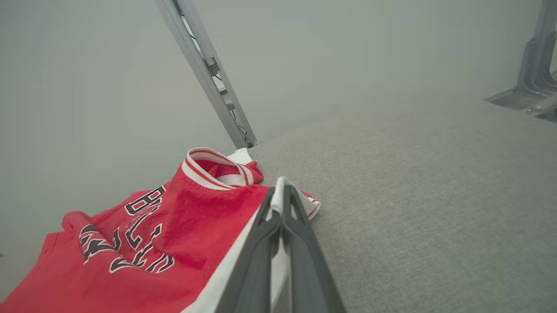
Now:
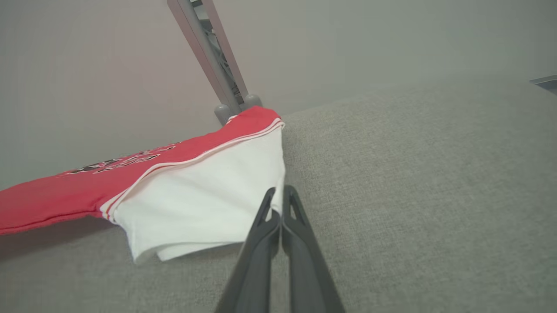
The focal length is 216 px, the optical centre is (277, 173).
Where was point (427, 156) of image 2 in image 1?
[357, 125]
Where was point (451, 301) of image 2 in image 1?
[364, 167]
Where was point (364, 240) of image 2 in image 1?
[323, 160]
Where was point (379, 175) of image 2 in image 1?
[332, 138]
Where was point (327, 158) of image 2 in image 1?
[304, 139]
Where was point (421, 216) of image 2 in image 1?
[352, 145]
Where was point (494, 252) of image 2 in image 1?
[387, 147]
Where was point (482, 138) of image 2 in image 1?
[387, 112]
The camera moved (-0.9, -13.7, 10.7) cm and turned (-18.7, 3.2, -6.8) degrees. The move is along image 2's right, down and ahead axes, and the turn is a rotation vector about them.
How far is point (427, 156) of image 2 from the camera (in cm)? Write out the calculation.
Same point in image 1: (357, 125)
Lens distortion: small
Without the rotation = (357, 125) rotated by (18.7, -3.2, 6.8) degrees = (363, 55)
Disparity in y = 55 - 156 = -101 px
Pixels from centre = 55 - 173 = -118 px
Depth = (focal length × move down - pixels from centre × move ahead) / disparity = (216 × (-13.7) - (-118) × 10.7) / (-101) = (-2959.2 - (-1262.6)) / (-101) = -1696.6 / (-101) = 16.8 cm
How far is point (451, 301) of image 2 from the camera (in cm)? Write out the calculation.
Same point in image 1: (364, 167)
Lens distortion: too large to triangulate
Depth ≈ 11.0 cm
